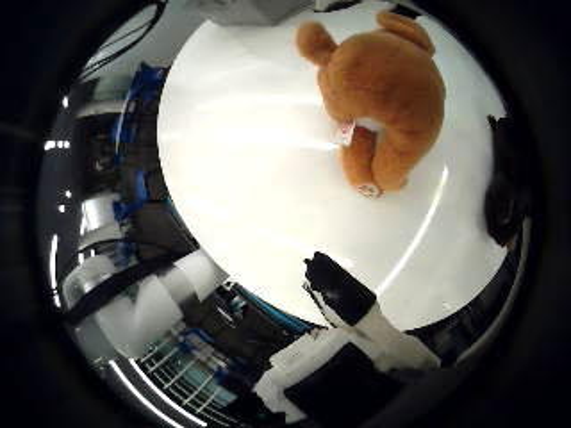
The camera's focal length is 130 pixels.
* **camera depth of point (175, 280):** 17 cm
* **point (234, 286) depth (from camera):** 34 cm
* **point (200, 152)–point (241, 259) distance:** 19 cm
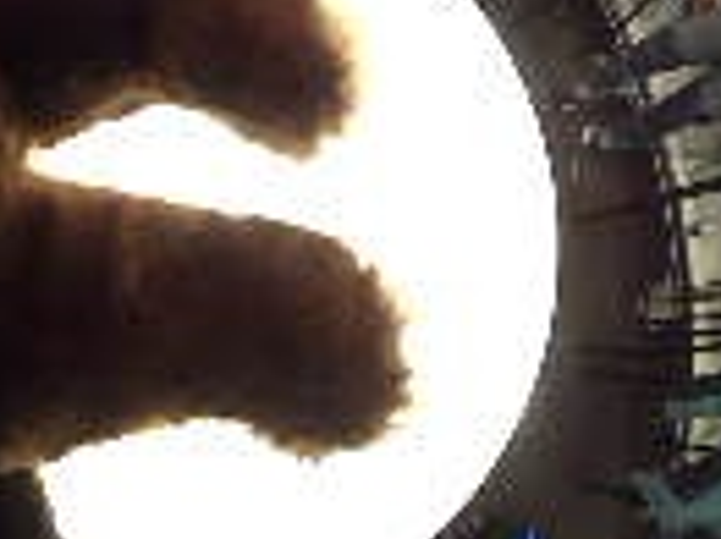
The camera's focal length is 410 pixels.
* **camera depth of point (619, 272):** 183 cm
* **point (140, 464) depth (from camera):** 30 cm
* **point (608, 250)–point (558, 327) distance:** 46 cm
